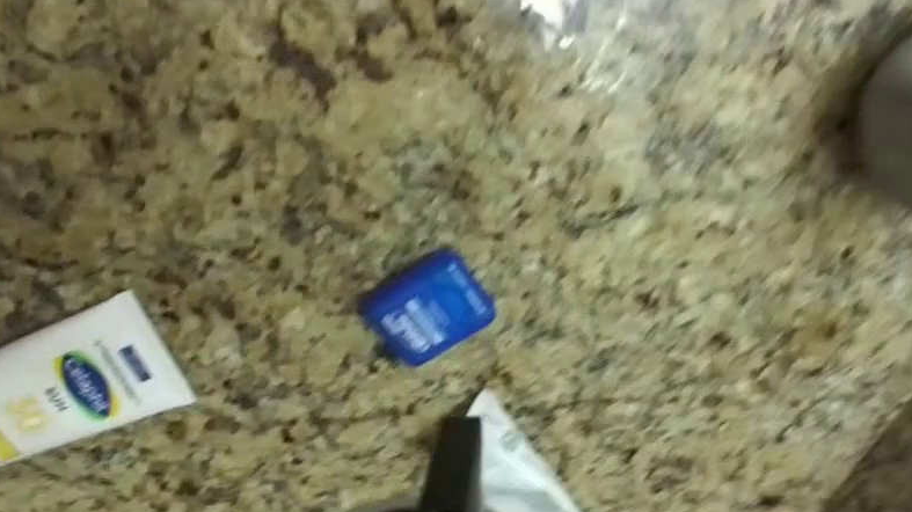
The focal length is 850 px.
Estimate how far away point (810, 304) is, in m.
0.438
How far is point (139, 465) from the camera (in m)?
0.410
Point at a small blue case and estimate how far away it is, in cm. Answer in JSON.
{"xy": [428, 306], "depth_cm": 38.0}
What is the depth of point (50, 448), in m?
0.397
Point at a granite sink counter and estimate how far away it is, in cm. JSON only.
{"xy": [203, 165], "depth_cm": 35.0}
